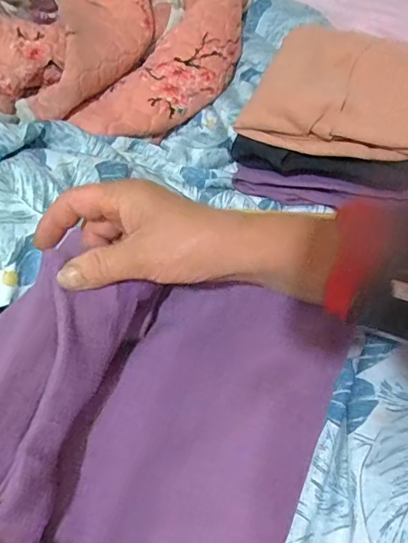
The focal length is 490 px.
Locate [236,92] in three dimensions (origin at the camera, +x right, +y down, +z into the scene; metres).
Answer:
(0.055, -0.274, 0.743)

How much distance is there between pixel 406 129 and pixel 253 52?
1.143 ft

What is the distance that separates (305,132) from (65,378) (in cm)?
40.6

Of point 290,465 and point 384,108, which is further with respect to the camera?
point 384,108

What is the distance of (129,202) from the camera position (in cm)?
29.6

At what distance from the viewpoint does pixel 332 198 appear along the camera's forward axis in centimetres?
61.2

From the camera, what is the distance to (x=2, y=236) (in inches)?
19.50

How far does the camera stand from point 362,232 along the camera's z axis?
0.929 ft

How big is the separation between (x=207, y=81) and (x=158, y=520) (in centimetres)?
60.4

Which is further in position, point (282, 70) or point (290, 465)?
point (282, 70)

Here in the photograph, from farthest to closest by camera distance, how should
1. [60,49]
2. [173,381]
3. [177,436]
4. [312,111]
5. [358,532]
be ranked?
[60,49]
[312,111]
[173,381]
[177,436]
[358,532]

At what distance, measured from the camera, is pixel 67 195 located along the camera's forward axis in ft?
1.006

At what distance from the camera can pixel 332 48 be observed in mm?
642

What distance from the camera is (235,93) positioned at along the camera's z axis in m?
0.744

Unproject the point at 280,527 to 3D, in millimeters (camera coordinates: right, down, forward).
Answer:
(44, 143, 269)

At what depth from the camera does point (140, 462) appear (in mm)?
322

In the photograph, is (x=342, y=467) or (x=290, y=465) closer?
(x=290, y=465)

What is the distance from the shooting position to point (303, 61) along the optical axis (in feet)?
2.017

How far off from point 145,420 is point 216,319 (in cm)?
8.5

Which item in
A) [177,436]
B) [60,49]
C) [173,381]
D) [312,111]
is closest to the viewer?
[177,436]

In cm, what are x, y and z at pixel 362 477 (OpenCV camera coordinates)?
(10.0, 12.8, 29.3)

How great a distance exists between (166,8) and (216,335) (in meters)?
0.627

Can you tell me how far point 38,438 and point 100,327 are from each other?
7.2cm
